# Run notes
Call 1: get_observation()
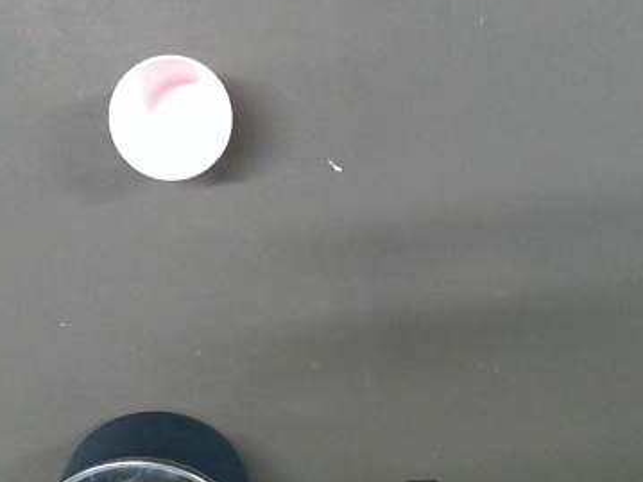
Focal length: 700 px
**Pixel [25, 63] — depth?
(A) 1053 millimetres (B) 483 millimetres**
(B)

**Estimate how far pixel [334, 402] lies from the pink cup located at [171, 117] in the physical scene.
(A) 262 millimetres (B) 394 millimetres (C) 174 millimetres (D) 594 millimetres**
(A)

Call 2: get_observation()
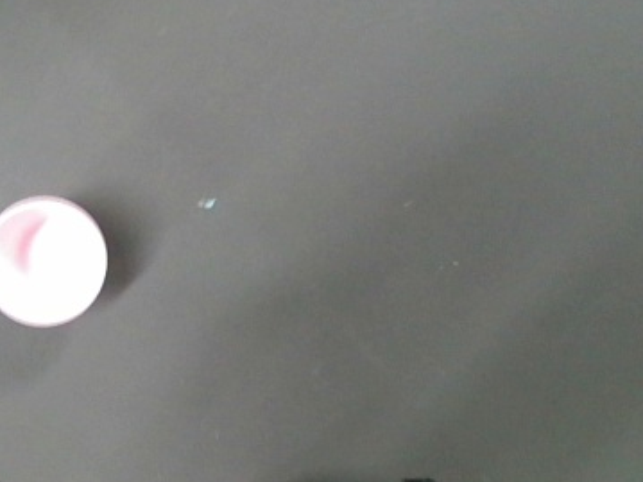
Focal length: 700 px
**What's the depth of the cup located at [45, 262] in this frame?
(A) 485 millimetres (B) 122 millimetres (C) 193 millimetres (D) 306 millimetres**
(A)

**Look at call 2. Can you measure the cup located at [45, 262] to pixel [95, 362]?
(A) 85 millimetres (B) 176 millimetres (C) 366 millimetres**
(A)

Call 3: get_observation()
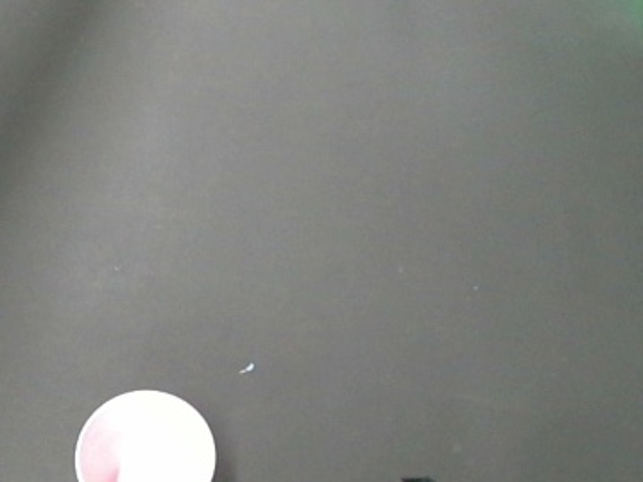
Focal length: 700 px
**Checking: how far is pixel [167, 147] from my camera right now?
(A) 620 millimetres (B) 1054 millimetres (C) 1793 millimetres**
(A)

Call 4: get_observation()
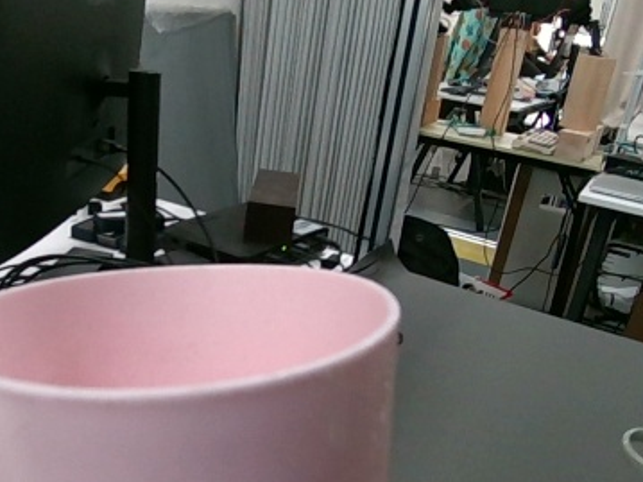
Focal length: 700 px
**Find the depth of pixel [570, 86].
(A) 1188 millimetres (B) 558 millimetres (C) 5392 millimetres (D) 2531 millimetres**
(D)

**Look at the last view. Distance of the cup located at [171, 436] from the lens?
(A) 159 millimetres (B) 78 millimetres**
(B)

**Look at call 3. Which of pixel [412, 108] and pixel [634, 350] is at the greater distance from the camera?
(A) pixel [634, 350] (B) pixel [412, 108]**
(B)

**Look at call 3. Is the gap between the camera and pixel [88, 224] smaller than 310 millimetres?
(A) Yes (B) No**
(B)

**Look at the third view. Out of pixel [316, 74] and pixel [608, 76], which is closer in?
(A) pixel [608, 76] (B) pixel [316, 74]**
(B)

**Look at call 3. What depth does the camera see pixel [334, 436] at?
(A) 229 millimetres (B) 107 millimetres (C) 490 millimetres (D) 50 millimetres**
(C)

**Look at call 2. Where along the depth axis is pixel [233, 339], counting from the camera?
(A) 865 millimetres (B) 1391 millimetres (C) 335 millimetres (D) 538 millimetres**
(D)

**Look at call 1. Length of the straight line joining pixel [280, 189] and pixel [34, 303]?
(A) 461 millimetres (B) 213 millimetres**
(B)

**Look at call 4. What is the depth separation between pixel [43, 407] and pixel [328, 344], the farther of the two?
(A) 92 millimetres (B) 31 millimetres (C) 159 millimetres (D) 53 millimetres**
(D)

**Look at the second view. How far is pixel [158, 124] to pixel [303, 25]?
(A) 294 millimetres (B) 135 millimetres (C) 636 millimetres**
(B)

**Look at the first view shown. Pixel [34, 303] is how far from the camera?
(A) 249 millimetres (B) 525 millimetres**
(B)

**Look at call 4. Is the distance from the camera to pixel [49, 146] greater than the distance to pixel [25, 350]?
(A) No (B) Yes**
(B)

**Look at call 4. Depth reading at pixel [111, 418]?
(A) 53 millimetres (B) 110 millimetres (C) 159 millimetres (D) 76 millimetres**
(D)

